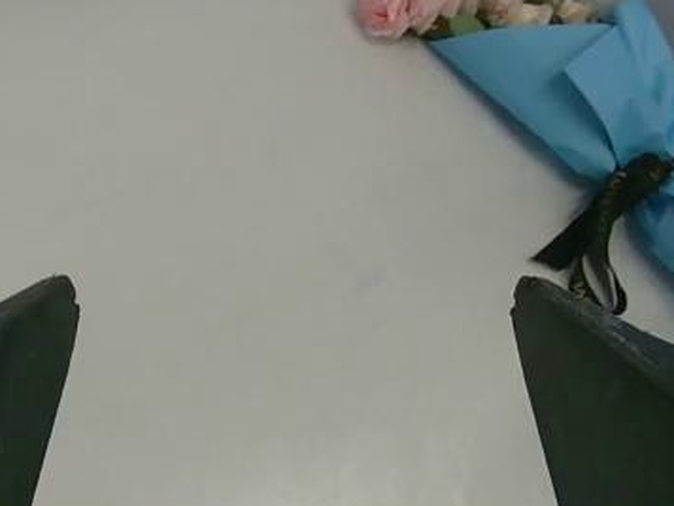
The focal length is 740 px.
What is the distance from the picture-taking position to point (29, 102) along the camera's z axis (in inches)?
22.55

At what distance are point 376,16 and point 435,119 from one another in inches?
4.66

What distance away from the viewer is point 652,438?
9.6cm

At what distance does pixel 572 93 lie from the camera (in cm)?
67.3

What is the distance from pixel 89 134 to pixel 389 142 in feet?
0.852

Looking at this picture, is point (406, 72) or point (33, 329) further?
point (406, 72)

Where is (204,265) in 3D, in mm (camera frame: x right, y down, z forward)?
(-99, 9, 551)

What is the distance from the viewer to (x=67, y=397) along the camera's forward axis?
0.475 metres

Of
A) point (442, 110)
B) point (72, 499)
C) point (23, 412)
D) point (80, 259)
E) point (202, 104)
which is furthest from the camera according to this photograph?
point (442, 110)

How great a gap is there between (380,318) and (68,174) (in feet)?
0.860

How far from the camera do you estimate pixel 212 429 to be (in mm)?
496

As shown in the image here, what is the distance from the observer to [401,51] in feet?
2.389

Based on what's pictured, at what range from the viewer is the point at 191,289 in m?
0.538

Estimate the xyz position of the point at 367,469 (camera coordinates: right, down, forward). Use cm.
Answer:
(2.0, 14.7, 51.6)

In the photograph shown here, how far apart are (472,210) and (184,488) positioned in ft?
1.112

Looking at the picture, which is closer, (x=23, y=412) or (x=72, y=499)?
(x=23, y=412)

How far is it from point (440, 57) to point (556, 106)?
130 mm

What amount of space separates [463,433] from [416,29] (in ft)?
1.291

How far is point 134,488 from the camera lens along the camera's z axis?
1.520 feet

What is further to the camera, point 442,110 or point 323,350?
point 442,110

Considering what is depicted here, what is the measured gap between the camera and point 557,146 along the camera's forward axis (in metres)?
0.689

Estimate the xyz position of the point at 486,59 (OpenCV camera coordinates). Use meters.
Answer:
(0.142, -0.185, 0.704)

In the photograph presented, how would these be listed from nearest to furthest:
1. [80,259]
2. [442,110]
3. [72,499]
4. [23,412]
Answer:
[23,412], [72,499], [80,259], [442,110]
